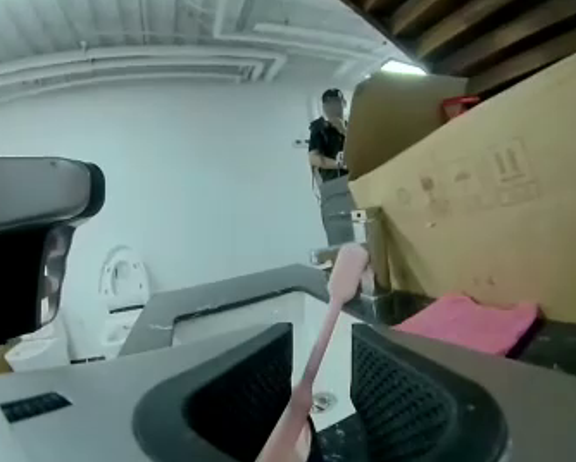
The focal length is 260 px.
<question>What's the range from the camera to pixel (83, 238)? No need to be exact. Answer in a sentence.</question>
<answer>The z-distance from the camera to pixel (83, 238) is 203 cm.</answer>
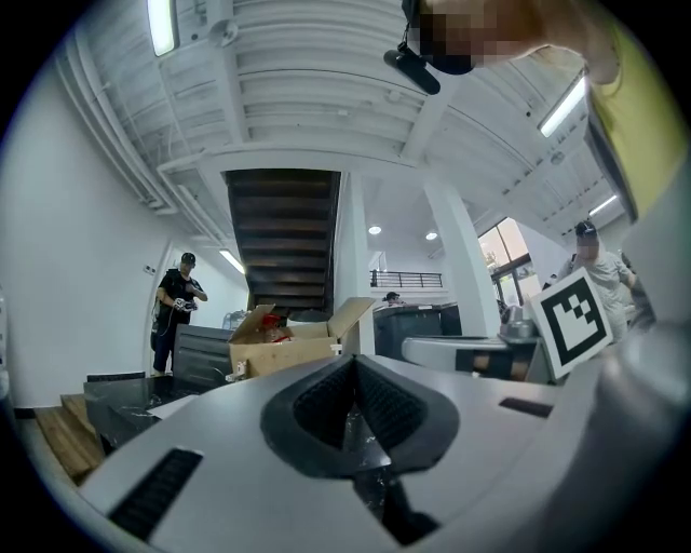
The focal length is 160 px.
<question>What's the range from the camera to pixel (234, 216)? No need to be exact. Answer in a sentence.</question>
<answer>The z-distance from the camera to pixel (234, 216) is 175 cm.</answer>
